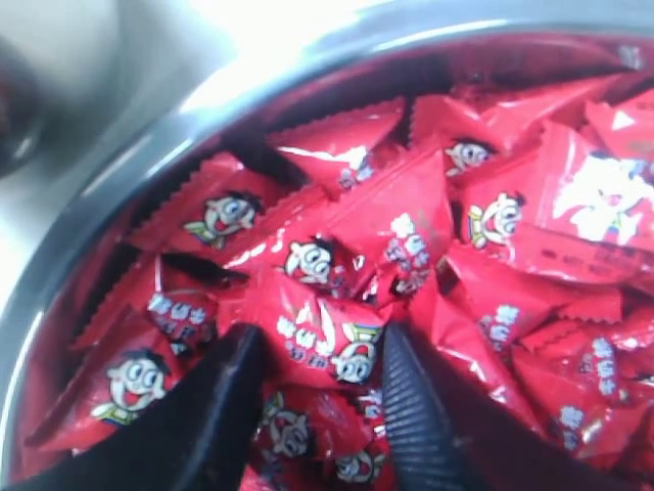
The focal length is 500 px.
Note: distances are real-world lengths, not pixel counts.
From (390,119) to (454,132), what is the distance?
15mm

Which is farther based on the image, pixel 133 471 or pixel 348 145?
pixel 348 145

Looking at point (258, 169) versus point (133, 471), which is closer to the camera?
point (133, 471)

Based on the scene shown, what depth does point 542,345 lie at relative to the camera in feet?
0.37

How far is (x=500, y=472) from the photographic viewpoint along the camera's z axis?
0.06 metres

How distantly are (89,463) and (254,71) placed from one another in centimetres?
6.5

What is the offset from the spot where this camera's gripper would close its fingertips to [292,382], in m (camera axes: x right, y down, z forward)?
(-0.007, 0.003, -0.009)

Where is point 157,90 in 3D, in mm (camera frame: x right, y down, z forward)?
(-42, -33, 126)

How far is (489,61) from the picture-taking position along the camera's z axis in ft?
0.32

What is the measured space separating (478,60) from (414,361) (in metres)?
0.06

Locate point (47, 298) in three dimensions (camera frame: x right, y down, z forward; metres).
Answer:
(-0.055, 0.015, 0.100)

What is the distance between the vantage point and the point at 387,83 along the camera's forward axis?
99mm

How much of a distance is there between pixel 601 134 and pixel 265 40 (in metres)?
0.08

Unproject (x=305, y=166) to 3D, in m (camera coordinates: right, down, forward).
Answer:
(-0.004, -0.012, 0.108)

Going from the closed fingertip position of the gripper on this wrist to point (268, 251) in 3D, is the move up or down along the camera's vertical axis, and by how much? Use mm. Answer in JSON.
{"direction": "up", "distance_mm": 26}

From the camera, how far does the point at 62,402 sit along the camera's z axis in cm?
10.2

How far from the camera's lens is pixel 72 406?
0.335 ft

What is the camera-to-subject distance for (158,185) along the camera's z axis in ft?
0.32

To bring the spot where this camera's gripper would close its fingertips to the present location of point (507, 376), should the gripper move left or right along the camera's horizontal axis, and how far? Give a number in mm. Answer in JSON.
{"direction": "right", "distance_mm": 39}

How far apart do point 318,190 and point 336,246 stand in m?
0.01

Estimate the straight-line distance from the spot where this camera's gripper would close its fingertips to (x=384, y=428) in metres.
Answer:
0.02

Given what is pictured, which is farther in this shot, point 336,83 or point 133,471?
point 336,83

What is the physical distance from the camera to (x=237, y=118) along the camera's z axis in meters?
0.09

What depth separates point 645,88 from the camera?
0.10 m
